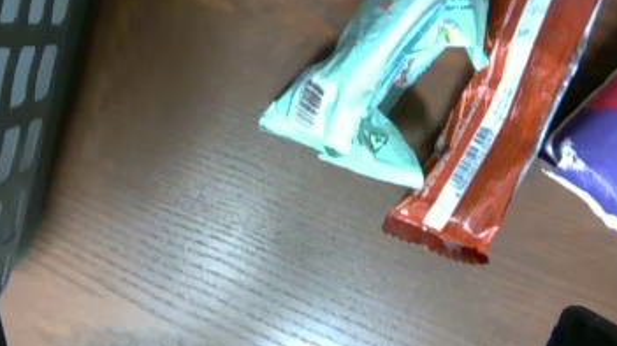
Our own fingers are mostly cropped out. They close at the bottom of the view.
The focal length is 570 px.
In the image from the wrist camera, what shift lines the gripper up on the green packet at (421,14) (centimeters)? Leave out the unit. Count right and down as positive.

[6.3, -1.3]

How far sideways must you move the gripper to be aligned with the barcode at (468,165) (centimeters)? Leave out the unit. Count right as positive.

9.0

Estimate how much forward motion is left before the fingertips come level with the barcode at (468,165). Report lengths in centimeters. Leave out the unit.

15.9

